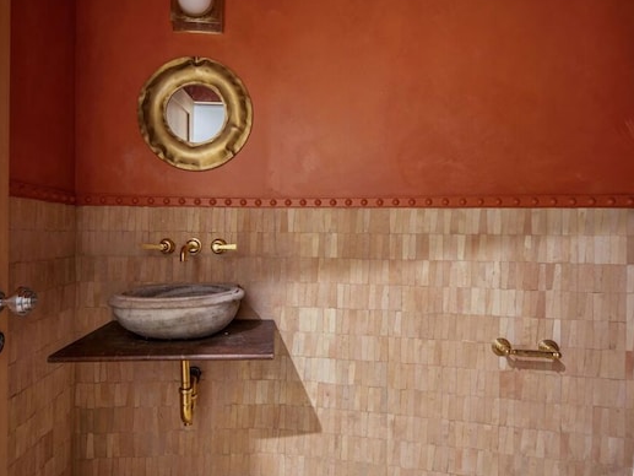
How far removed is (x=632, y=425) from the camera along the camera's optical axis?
1489 millimetres

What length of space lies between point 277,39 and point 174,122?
55 centimetres

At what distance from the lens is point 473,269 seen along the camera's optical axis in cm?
152

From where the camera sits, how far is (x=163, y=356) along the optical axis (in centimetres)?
115

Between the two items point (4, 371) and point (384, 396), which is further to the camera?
point (384, 396)

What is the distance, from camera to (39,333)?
4.14 ft

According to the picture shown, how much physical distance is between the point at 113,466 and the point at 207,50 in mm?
1767

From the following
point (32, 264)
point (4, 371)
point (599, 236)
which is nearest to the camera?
point (4, 371)

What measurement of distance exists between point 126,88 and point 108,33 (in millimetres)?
234

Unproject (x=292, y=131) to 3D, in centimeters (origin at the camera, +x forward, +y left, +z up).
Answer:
(154, 10, 44)

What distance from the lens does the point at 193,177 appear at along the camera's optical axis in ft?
5.03

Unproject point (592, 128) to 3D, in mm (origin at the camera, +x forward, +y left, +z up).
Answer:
(1477, -1057, 424)

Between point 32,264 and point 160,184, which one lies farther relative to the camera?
point 160,184

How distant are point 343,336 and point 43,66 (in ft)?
4.96

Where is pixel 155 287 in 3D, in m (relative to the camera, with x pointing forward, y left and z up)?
(1.46, 0.64, -0.20)

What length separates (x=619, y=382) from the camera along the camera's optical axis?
1488 millimetres

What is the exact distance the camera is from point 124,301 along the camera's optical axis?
1.16m

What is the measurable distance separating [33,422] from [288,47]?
5.53 feet

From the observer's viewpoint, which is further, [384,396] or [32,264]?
[384,396]

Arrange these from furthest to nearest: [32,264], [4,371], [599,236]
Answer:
[599,236] → [32,264] → [4,371]

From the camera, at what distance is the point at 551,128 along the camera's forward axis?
149 centimetres

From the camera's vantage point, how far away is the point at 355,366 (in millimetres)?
1559

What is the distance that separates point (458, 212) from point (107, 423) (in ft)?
5.51
